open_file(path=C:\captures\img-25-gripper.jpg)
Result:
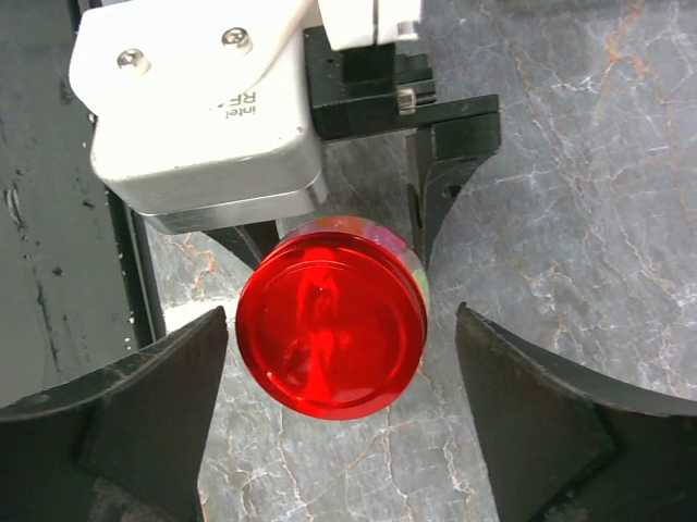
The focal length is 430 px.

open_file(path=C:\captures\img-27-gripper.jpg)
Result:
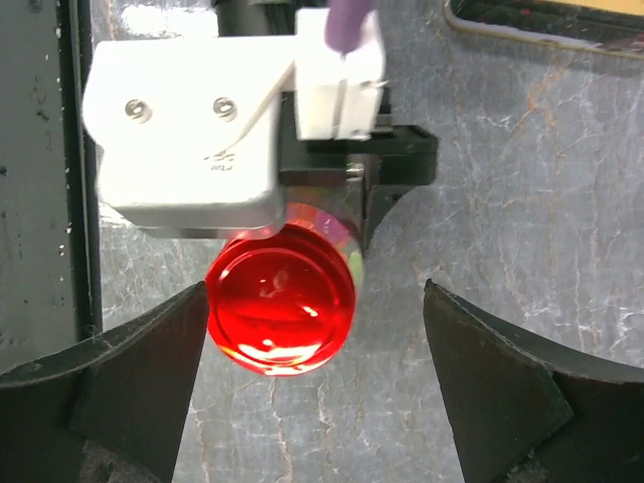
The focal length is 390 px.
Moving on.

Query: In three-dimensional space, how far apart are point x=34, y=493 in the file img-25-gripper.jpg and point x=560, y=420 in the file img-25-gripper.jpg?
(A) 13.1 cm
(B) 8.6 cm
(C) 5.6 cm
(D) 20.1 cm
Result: B
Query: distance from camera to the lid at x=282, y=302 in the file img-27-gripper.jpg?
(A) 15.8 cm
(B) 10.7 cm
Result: A
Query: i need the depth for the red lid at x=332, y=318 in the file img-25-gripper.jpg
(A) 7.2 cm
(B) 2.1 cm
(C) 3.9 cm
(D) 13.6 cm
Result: D
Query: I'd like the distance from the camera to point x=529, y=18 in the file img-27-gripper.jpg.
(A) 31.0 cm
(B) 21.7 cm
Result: B
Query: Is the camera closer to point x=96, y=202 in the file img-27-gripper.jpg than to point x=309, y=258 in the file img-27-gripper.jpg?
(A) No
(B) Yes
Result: A
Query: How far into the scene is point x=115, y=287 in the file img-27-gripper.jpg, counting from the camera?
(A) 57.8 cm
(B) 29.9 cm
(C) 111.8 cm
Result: B
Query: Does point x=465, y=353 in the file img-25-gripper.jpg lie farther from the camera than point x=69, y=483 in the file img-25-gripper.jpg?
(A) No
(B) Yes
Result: B
